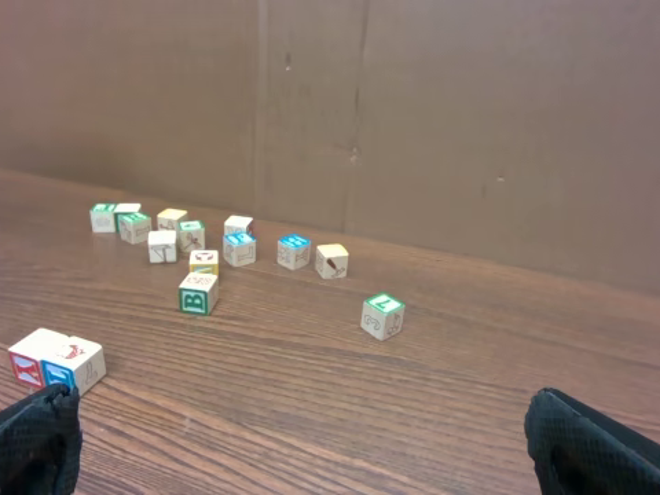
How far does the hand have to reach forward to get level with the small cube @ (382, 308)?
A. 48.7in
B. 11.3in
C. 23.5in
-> B
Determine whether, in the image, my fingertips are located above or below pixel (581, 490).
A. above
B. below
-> A
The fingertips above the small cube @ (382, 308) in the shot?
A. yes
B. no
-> B
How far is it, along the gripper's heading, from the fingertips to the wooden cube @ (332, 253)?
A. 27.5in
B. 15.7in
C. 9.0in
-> B
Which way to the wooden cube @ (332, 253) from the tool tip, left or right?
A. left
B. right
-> B
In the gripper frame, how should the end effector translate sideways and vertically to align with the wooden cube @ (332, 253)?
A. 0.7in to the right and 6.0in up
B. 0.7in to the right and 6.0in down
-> B
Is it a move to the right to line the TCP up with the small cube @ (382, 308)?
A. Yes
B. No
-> A
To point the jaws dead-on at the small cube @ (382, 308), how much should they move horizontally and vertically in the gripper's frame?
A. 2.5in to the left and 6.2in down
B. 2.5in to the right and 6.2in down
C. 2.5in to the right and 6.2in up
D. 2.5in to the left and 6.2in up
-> B
